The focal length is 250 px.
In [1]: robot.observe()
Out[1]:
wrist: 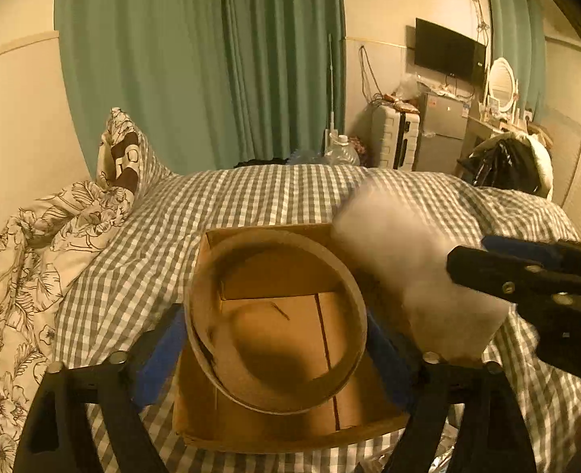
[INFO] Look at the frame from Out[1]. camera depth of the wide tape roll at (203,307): 10.7 cm
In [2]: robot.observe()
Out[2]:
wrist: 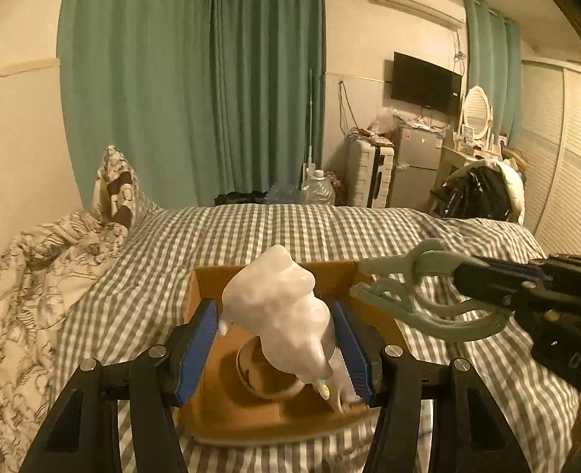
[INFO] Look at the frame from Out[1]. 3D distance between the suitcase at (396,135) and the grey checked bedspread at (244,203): 147.4 cm
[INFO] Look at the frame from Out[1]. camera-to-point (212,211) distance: 42.0 cm
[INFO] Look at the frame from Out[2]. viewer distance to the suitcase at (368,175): 170.5 cm
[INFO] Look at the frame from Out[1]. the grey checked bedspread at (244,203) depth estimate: 43.3 cm
